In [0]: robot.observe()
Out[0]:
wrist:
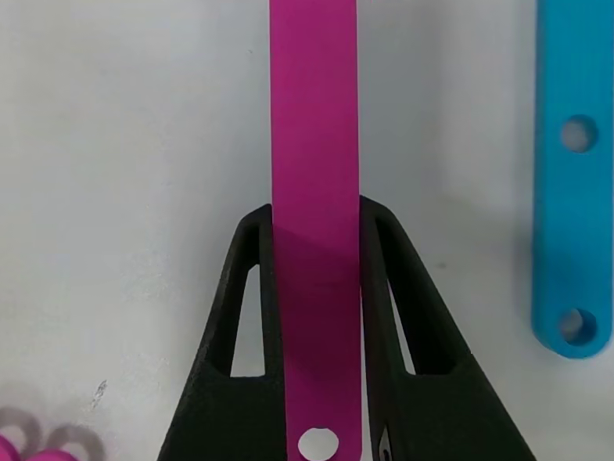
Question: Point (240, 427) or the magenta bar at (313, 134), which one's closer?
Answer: Point (240, 427)

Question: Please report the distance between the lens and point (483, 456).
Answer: 7.3 centimetres

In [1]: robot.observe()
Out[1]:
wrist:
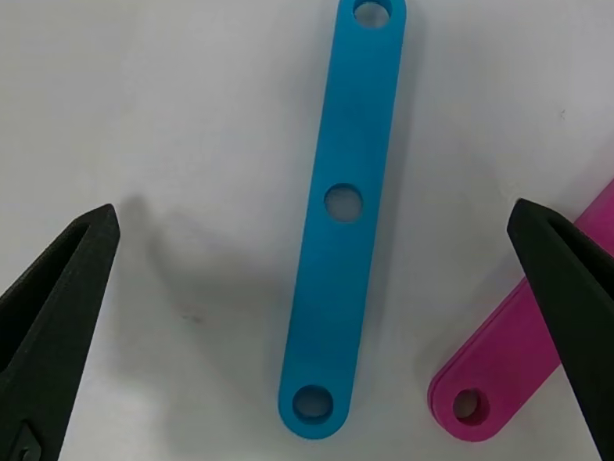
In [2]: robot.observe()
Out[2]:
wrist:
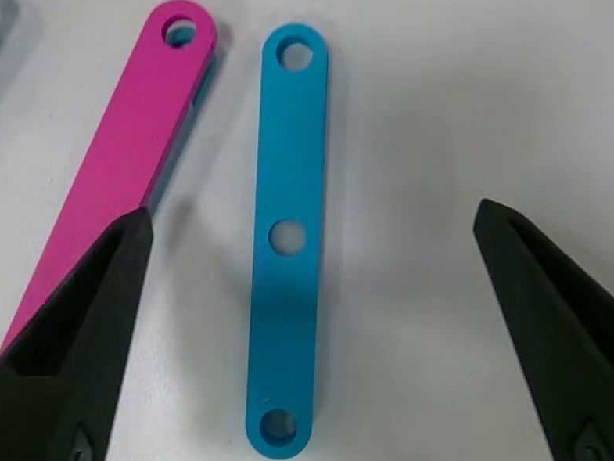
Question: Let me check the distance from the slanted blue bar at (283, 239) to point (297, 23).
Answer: 6.0 centimetres

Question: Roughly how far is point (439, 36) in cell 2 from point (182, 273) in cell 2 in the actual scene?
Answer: 10.0 centimetres

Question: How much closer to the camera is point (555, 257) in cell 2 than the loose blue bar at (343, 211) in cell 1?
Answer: 2.9 centimetres

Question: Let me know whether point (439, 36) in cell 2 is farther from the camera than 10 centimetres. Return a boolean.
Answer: True

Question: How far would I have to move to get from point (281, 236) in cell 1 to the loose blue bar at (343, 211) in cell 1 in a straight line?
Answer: 1.8 centimetres

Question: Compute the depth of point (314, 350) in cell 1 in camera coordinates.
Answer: 12.6 centimetres

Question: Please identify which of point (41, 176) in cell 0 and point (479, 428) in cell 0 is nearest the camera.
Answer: Point (479, 428) in cell 0

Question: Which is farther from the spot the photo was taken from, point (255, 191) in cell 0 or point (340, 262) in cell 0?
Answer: Point (255, 191) in cell 0

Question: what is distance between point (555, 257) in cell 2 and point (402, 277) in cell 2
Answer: 4.5 centimetres

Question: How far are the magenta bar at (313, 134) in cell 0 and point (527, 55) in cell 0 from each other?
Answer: 7.1 centimetres

